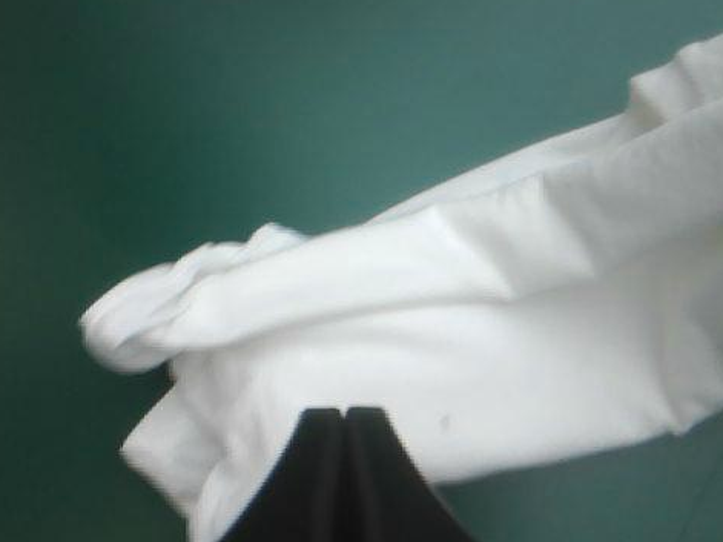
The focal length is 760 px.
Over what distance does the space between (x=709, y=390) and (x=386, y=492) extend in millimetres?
258

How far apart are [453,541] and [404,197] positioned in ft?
0.893

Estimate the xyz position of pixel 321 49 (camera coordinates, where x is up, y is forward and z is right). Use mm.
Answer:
(106, 363, -19)

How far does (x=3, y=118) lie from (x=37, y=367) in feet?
0.410

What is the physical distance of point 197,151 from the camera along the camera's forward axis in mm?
359

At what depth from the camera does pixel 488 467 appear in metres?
0.310

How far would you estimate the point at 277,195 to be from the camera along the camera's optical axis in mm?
351

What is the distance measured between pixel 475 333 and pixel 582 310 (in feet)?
0.148

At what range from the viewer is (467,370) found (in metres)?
0.309

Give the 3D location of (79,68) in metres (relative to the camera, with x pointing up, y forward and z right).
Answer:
(0.100, 0.372, -0.139)

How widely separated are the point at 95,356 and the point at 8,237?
0.074 m

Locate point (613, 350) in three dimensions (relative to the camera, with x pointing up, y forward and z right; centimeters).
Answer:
(-3.2, 31.2, 10.2)

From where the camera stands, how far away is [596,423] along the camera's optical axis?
0.310 meters

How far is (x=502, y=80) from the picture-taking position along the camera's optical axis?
0.351 metres

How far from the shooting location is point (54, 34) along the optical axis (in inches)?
14.82

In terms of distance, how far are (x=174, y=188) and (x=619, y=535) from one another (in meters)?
0.245

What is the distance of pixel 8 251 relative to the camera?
358mm

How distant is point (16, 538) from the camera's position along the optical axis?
0.333 meters
